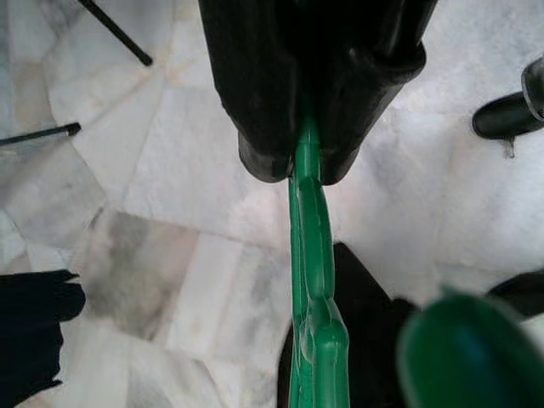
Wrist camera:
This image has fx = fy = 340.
What is the depth value of the spot at pixel (31, 114)?
about 89.0 cm
Is the distance from the camera to the spot at pixel (182, 24) smaller than the distance from the camera to the spot at pixel (337, 168)?
no
How far from the camera would you say the spot at pixel (327, 157) is?
about 7.8 cm
Can you tell me which is farther away, the spot at pixel (99, 308) or the spot at pixel (343, 164)?
the spot at pixel (99, 308)
What's the z-distance of the spot at pixel (328, 297) from the camera?
about 6.7 cm
Distance between the spot at pixel (328, 297) and the spot at pixel (99, 308) please
about 94.2 cm
